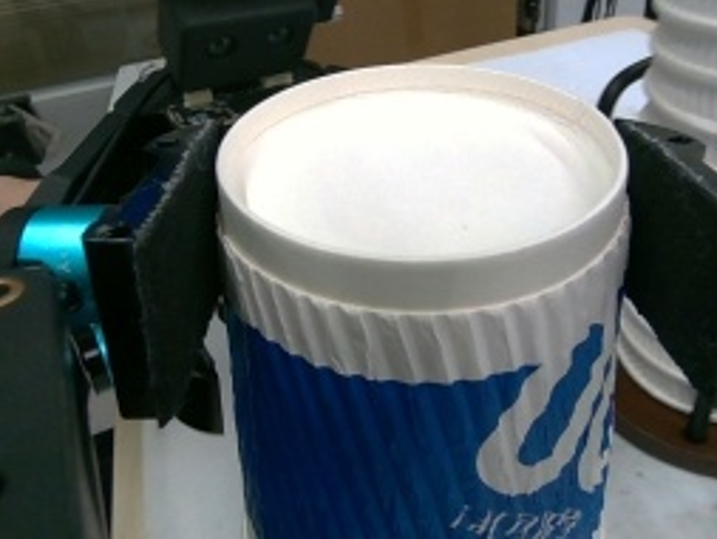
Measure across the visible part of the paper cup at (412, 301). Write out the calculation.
Actual size ≈ 5.3 cm
Endpoints: (232, 303), (617, 299)
Size in the image = √((617 - 232)² + (303 - 299)²) = 385 px
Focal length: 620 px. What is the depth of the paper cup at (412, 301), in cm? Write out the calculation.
Depth = focal length · actual size / size in the image = 620 · 5.3 / 385 = 8.5 cm
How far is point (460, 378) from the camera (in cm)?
7.6
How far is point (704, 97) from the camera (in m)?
0.182
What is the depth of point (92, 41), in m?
2.289
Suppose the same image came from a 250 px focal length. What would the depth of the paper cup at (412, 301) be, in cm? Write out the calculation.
Depth = focal length · actual size / size in the image = 250 · 5.3 / 385 = 3.4 cm
